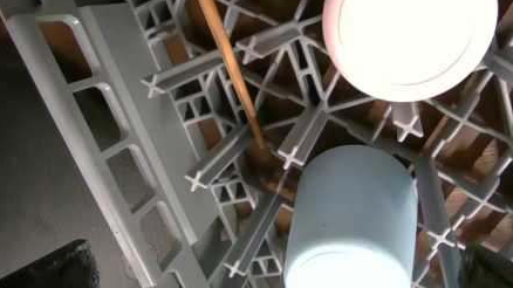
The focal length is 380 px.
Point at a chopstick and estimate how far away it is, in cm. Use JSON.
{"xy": [216, 31], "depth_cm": 23.2}
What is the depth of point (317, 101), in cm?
24.9
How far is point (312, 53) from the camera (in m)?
0.236
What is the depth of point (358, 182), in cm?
19.1
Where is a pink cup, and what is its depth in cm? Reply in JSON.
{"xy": [409, 13], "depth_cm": 12.8}
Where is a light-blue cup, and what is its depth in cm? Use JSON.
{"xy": [349, 235], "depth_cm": 16.7}
